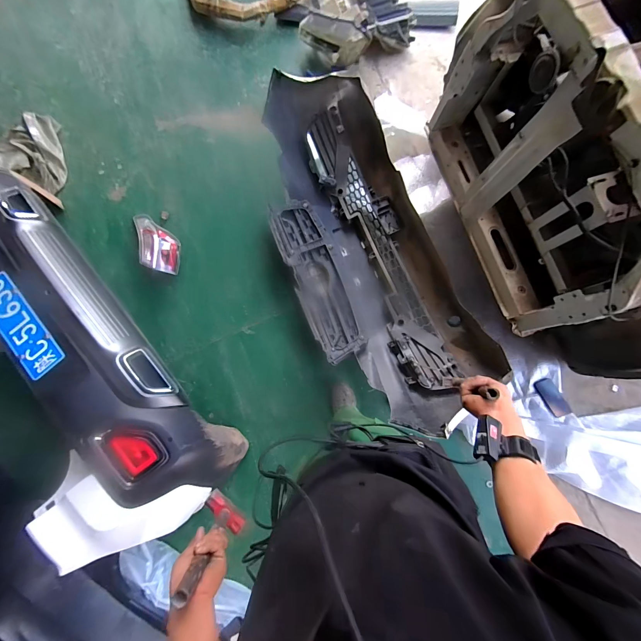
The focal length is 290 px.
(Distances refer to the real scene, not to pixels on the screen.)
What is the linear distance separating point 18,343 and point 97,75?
1.622 meters

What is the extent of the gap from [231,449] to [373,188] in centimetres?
137.2

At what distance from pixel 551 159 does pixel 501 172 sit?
0.420ft

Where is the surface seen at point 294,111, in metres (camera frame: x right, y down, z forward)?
(-0.116, -0.923, 1.285)

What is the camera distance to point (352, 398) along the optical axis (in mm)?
1345

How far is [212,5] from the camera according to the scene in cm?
156.4

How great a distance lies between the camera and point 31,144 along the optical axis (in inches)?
60.59

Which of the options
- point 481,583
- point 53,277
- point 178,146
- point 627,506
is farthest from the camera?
point 178,146

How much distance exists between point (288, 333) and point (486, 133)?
1.175m

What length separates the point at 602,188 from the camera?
2.576 feet

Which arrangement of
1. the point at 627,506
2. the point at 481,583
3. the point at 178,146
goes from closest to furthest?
the point at 481,583 < the point at 627,506 < the point at 178,146

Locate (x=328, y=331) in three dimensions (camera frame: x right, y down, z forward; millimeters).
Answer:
(34, 54, 1336)

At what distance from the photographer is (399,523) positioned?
30.1cm

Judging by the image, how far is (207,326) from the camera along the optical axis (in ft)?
4.827

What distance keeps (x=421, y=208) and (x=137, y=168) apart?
1538 millimetres

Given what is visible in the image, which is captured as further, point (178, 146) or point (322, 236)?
point (178, 146)

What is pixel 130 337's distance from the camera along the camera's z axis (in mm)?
1115

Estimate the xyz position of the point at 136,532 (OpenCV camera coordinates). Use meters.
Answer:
(-0.732, 0.842, 1.148)

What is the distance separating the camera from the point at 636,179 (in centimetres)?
63.3

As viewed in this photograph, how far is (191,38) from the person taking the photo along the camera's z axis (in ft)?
5.349

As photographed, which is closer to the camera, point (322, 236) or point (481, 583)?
point (481, 583)

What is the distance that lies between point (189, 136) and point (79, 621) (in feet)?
7.456

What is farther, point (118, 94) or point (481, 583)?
point (118, 94)
